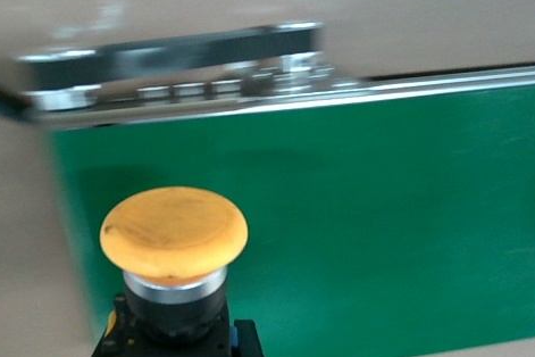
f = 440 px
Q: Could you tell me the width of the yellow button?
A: The true width of the yellow button is 38 mm.
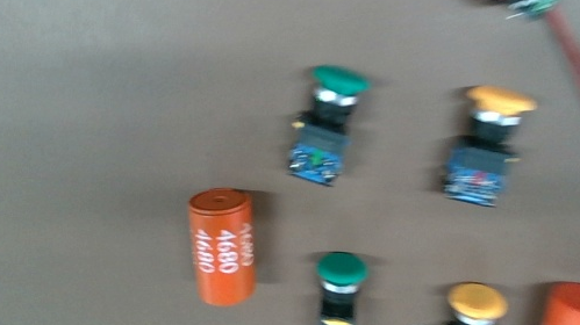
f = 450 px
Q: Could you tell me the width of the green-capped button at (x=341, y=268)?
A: The true width of the green-capped button at (x=341, y=268) is 38 mm.
